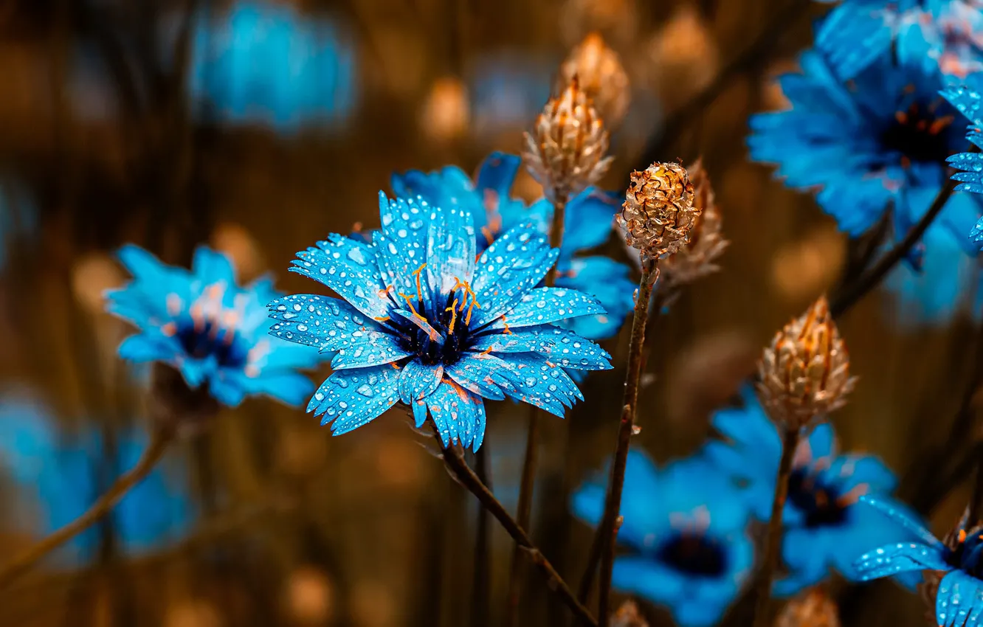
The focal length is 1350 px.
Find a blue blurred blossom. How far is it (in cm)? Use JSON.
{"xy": [539, 213], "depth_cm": 17.8}
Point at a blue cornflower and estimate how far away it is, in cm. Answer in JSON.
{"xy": [437, 321], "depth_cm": 16.4}
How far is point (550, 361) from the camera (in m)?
0.151
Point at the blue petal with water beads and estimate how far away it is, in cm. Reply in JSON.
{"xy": [547, 307], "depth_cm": 15.5}
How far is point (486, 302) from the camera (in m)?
0.161
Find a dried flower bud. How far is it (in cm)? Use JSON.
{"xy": [805, 369], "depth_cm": 16.1}
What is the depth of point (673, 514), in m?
0.245
